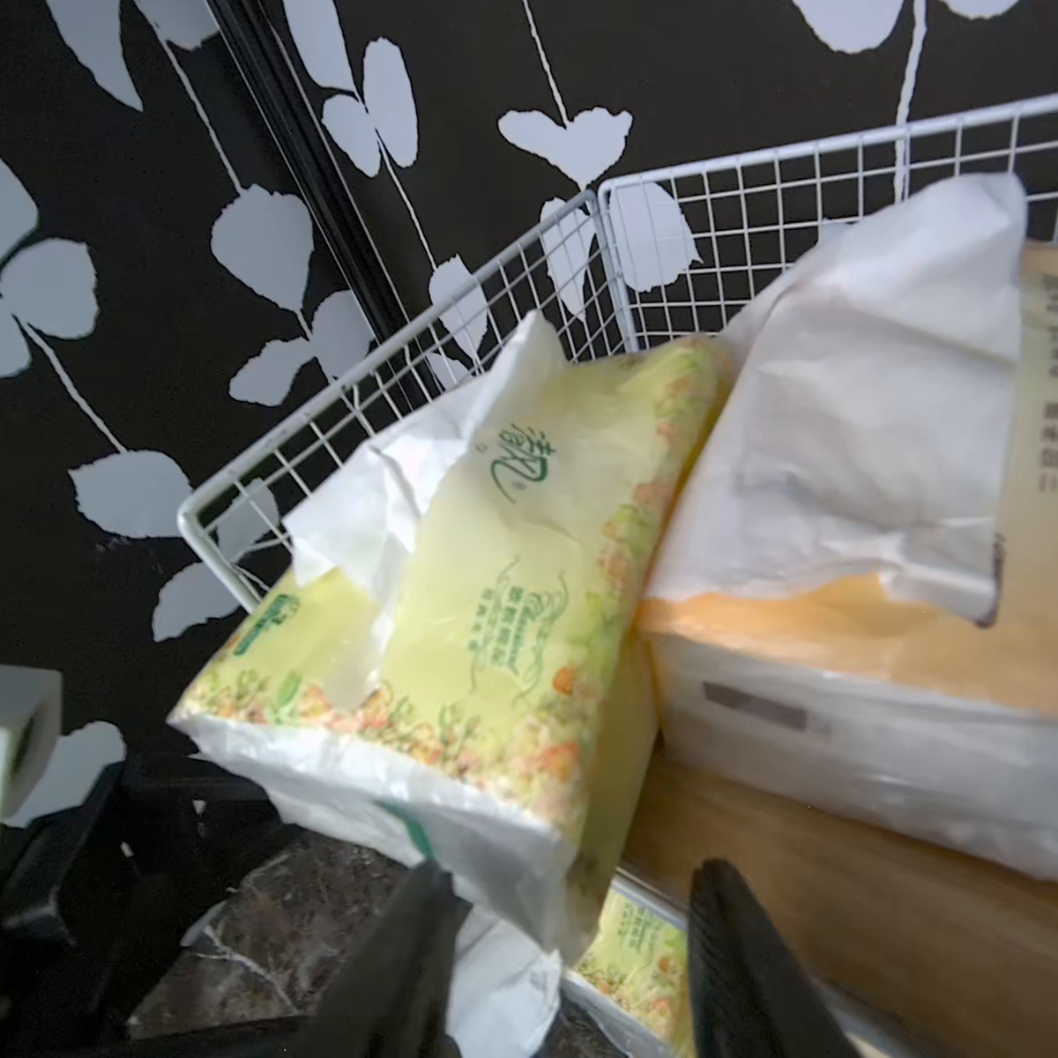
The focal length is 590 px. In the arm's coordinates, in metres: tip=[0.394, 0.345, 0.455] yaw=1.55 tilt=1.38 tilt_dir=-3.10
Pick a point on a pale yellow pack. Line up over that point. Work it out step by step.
Pale yellow pack: at (502, 621)
Spot straight below the gripper: (566, 882)
Error right in the image ~ -0.003 m
Error up in the image ~ 0.029 m
Image right, in the arm's axes = (cos(yaw), sin(yaw)) = (cos(1.55), sin(1.55)) = (0.021, 1.000)
Image up, in the arm's axes = (-sin(yaw), cos(yaw)) = (-1.000, 0.021)
Move = error right * image right + error up * image up = -0.003 * (0.021, 1.000) + 0.029 * (-1.000, 0.021) = (-0.029, -0.002) m
New position = tip + move = (0.394, 0.345) + (-0.029, -0.002) = (0.365, 0.343) m
Distance to move = sqrt((-0.029)**2 + (-0.002)**2) = 0.029 m
Lined up already (within 0.02 m)? 0.029 >= 0.02, so no
